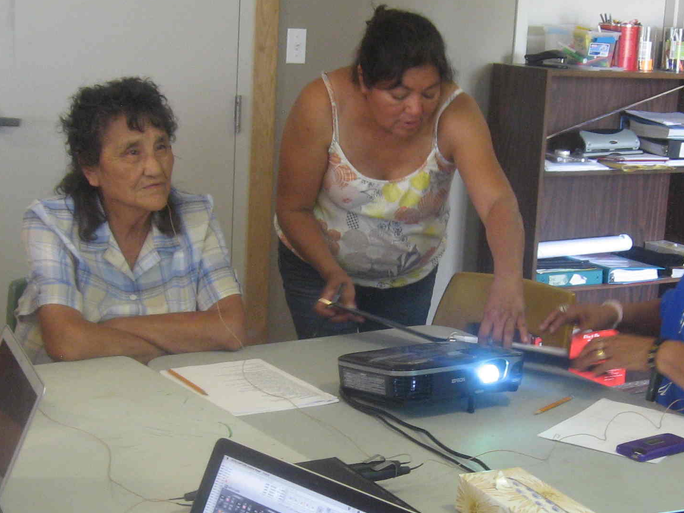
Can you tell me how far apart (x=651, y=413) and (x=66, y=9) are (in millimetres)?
2326

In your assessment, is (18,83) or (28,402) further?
(18,83)

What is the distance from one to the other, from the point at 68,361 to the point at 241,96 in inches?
68.6

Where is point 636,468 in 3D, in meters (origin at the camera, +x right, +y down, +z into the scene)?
(0.53, 0.38, 1.98)

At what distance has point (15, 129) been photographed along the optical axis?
141 inches

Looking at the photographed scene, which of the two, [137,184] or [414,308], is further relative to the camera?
[414,308]

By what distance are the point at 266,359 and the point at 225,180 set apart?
5.14 ft

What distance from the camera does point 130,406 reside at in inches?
85.9

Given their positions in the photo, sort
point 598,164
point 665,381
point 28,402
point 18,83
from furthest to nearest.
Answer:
point 598,164
point 18,83
point 665,381
point 28,402

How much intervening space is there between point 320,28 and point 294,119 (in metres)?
1.19

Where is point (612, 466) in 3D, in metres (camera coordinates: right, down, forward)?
(0.49, 0.38, 1.98)

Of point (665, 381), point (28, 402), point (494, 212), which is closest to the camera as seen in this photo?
point (28, 402)

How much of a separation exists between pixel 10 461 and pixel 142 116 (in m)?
1.12

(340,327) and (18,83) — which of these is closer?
(340,327)

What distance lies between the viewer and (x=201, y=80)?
12.9ft

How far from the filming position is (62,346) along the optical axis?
8.01 feet

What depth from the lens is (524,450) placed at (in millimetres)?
2051

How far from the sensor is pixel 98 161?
2.57 metres

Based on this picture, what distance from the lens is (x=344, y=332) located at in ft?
9.86

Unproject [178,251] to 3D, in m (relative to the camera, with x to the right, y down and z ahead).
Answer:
(-0.39, -0.01, 2.66)

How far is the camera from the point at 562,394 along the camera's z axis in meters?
2.42

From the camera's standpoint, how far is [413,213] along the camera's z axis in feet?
9.99

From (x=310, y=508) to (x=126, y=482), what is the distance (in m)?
0.68
